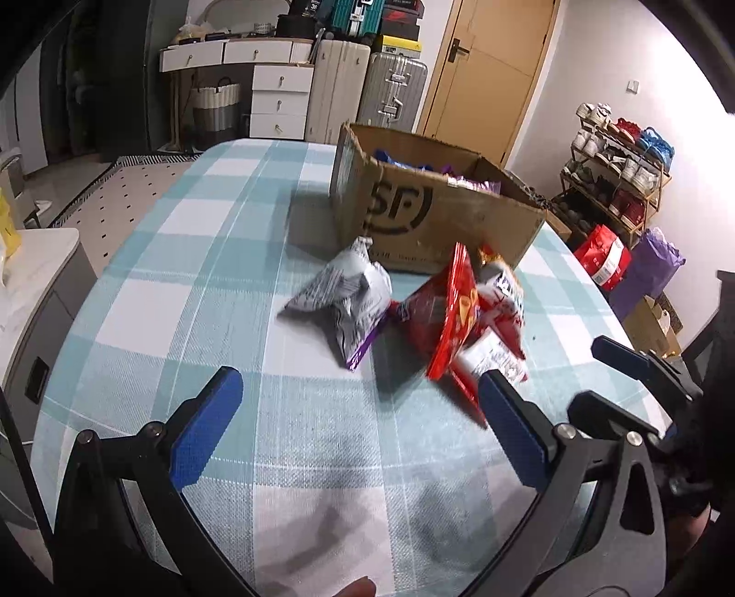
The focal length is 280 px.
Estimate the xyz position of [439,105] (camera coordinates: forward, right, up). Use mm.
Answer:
(2069, 698, 1629)

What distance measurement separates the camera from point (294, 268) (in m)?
0.275

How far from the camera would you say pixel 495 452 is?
17.6cm

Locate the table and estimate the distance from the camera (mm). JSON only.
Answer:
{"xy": [138, 256], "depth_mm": 238}

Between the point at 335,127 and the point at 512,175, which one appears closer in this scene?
the point at 335,127

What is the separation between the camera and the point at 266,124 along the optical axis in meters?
1.593

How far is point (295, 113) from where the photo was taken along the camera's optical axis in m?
1.567

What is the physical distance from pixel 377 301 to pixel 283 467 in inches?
5.25

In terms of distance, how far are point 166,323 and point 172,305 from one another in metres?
0.020

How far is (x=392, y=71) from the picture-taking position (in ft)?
4.586

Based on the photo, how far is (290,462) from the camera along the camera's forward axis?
151mm

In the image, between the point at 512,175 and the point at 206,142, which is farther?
the point at 512,175

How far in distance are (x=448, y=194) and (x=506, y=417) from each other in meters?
0.200

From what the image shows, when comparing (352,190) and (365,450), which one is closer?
(365,450)

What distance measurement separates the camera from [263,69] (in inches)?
51.00

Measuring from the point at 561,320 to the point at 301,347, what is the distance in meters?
0.329

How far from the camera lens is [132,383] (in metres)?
0.153

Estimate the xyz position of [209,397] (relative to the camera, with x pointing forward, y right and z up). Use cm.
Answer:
(8.1, -5.1, -3.7)
